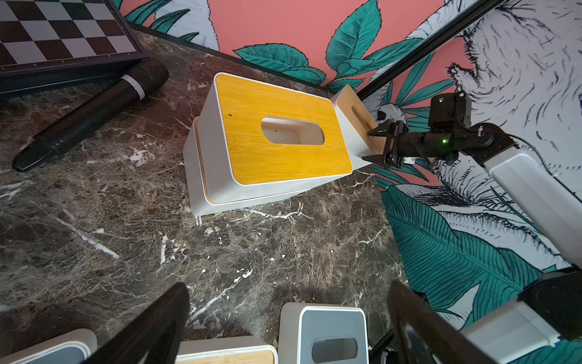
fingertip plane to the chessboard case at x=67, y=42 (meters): 0.274
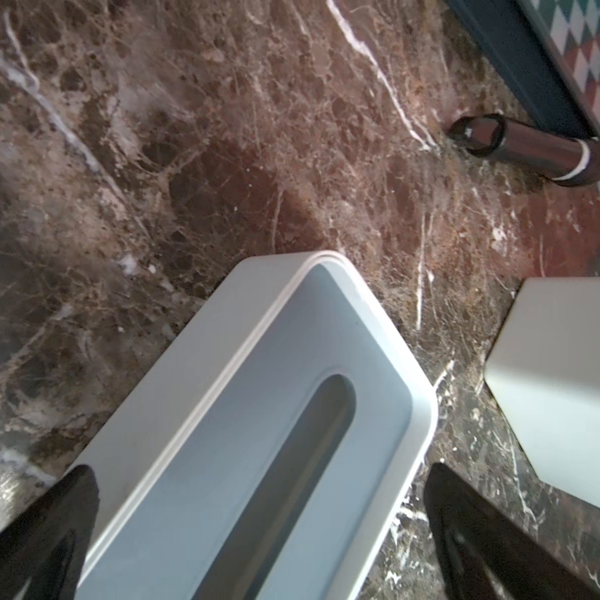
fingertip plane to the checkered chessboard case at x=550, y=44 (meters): 0.270
